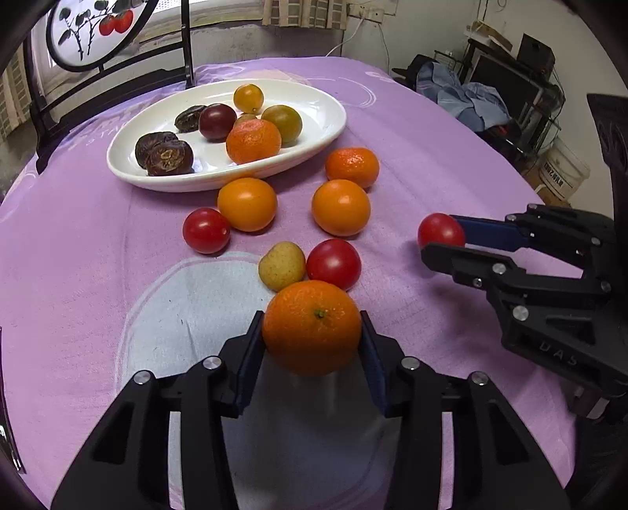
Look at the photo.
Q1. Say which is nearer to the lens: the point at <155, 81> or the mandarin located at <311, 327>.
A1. The mandarin located at <311, 327>.

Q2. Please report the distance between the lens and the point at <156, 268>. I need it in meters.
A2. Approximately 0.135 m.

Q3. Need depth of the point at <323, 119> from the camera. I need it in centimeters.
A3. Approximately 23.2 cm.

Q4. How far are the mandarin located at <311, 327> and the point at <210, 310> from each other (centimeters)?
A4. Approximately 6.5 cm.

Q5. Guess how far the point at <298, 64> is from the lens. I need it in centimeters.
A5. Approximately 39.0 cm.

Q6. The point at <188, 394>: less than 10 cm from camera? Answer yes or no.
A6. Yes.

